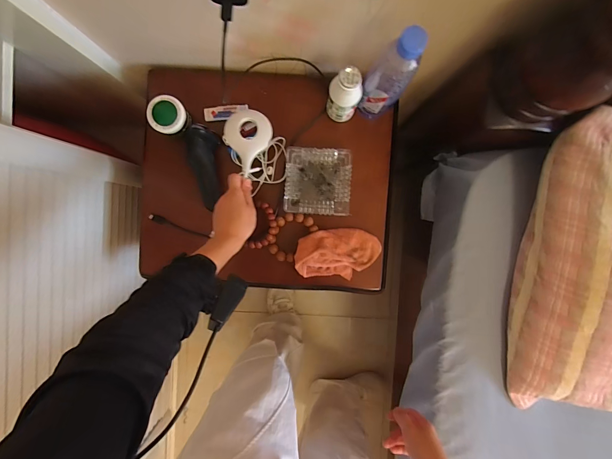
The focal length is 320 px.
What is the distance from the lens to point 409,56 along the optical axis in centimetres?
38.5

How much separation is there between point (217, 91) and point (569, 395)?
0.827 m

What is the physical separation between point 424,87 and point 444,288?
15.54 inches

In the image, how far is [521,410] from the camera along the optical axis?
57.7cm

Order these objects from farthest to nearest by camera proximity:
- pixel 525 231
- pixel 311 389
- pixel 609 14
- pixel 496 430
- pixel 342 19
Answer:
pixel 311 389, pixel 496 430, pixel 525 231, pixel 342 19, pixel 609 14

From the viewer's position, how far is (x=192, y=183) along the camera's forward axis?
0.599 metres

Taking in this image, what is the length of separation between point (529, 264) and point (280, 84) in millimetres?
572

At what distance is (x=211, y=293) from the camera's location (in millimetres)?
385

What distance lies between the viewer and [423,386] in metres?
0.636

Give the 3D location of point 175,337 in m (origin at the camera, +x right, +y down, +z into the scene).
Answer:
(-0.131, 0.108, 0.322)

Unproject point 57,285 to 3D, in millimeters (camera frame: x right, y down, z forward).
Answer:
(-408, 91, 526)

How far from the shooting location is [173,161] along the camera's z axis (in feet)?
1.893

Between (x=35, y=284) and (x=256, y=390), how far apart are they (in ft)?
1.275

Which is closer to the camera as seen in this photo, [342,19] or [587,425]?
[342,19]

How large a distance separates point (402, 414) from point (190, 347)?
0.827 meters

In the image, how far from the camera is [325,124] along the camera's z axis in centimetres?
60.7

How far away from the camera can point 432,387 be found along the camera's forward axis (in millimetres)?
607

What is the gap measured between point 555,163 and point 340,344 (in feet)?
2.867

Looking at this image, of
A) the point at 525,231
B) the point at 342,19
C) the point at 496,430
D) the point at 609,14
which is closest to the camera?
the point at 609,14

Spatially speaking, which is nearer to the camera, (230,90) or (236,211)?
(236,211)

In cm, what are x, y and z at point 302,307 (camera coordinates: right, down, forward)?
(-1.4, 26.6, 109.6)

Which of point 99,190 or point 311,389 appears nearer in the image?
point 99,190

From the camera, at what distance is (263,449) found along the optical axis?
46.5 cm
